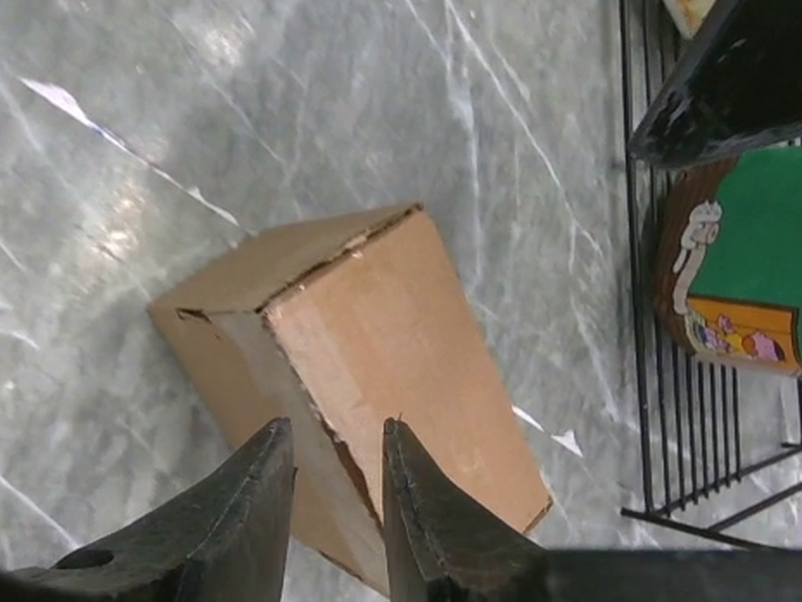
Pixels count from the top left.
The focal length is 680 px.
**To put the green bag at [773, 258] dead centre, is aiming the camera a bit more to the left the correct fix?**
no

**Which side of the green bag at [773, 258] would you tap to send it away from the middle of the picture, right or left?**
left

